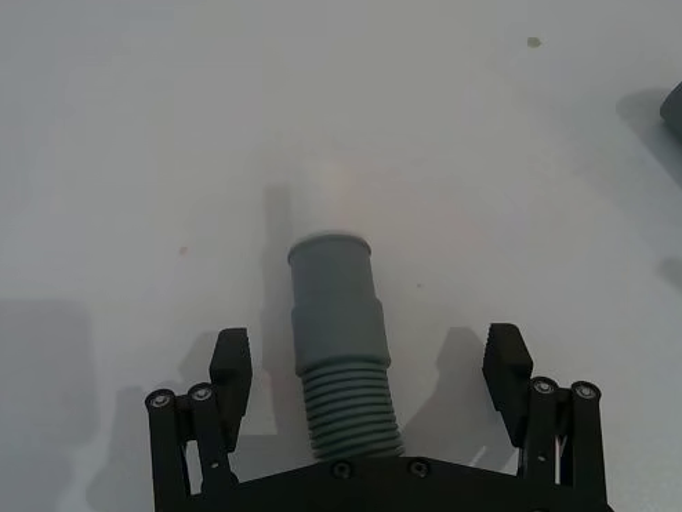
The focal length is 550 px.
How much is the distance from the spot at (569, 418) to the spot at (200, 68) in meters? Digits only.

0.182

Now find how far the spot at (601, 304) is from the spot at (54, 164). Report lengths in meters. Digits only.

0.196

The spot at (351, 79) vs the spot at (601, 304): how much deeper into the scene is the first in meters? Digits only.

0.042

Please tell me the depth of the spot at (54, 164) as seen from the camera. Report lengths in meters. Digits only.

0.198

